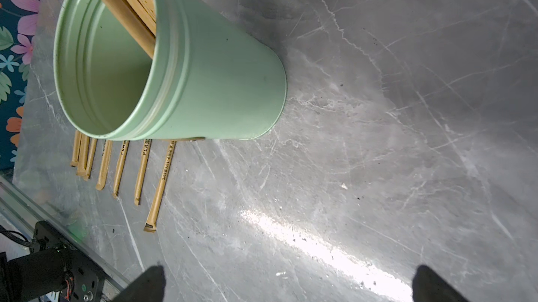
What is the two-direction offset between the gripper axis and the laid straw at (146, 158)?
19.2 cm to the left, then 9.6 cm down
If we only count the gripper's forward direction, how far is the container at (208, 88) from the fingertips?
roughly 9.6 cm
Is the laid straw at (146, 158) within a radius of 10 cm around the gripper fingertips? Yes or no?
no
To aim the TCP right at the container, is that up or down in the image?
up
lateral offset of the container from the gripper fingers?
4.8 cm to the left
